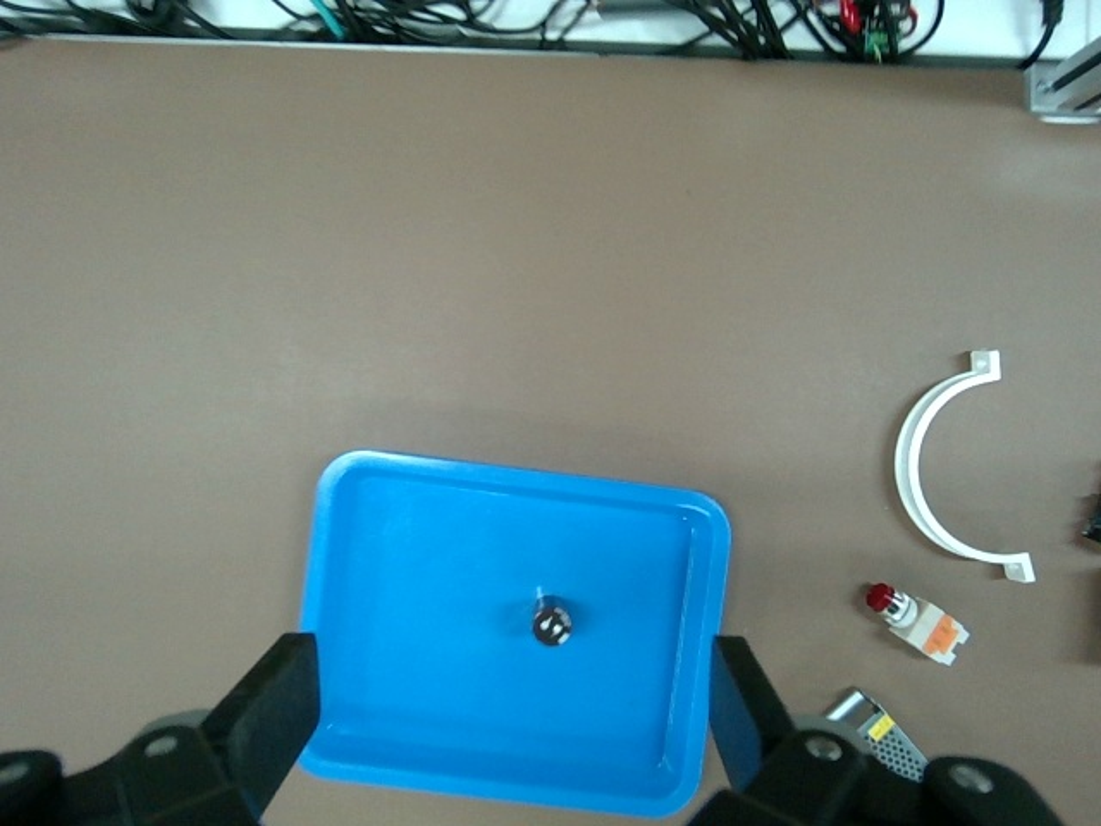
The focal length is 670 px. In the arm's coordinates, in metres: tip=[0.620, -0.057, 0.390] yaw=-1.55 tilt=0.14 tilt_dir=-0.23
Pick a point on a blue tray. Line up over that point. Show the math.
Blue tray: pixel (437, 551)
Where the gripper would land: (528, 518)
Error right in the image ≈ -0.077 m
Error up in the image ≈ -0.026 m
Image right, in the arm's axes = (cos(yaw), sin(yaw)) = (cos(-1.55), sin(-1.55)) = (0.021, -1.000)
Image up, in the arm's axes = (-sin(yaw), cos(yaw)) = (1.000, 0.021)
Move = error right · image right + error up · image up = -0.077 · (0.021, -1.000) + (-0.026) · (1.000, 0.021) = (-0.028, 0.076) m
New position = tip + move = (0.620, -0.057) + (-0.028, 0.076) = (0.592, 0.019) m
Distance to move = √((-0.028)² + 0.076²) = 0.081 m
Lined up already (within 0.02 m)? 0.081 ≥ 0.02, so no
